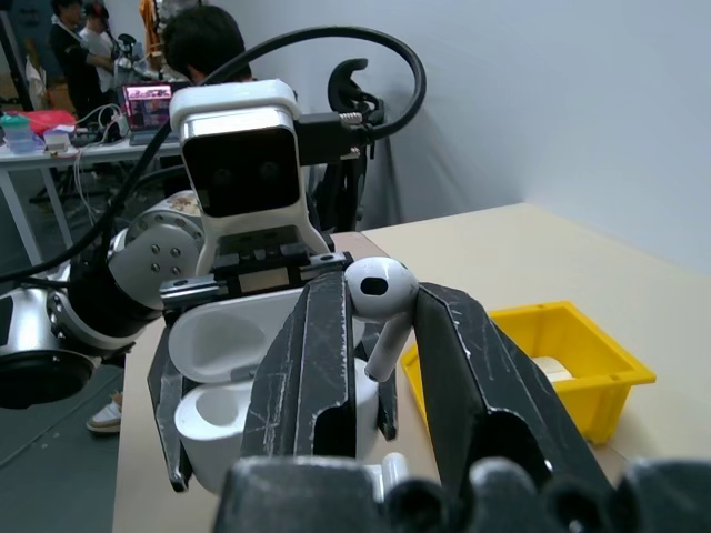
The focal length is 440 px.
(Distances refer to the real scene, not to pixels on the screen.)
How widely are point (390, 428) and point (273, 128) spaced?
110 mm

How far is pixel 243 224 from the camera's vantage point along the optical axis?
0.181 metres

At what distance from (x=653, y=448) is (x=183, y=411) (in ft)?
1.252

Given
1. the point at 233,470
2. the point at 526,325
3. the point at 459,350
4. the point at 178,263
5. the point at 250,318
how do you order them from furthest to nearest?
1. the point at 526,325
2. the point at 178,263
3. the point at 250,318
4. the point at 459,350
5. the point at 233,470

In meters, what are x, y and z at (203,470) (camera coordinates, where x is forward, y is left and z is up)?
(0.128, 0.043, -0.060)

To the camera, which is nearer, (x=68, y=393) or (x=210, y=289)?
(x=210, y=289)

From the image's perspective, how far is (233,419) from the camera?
0.451 ft

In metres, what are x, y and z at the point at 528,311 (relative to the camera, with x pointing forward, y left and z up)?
(0.421, -0.172, -0.044)

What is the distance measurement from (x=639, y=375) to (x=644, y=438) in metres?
0.066

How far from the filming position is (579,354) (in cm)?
40.6

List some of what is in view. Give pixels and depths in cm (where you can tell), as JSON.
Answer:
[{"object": "bin", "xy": [609, 406], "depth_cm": 34.3}, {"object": "case", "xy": [216, 388], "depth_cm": 14.1}, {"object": "desk", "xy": [112, 152]}]

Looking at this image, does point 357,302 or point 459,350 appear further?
point 357,302

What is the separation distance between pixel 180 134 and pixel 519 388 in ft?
0.458

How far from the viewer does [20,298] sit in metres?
0.285

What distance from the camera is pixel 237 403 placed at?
140 mm

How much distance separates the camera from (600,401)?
34.3 centimetres

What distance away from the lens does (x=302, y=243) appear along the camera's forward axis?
17.5 centimetres

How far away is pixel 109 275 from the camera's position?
0.269 m
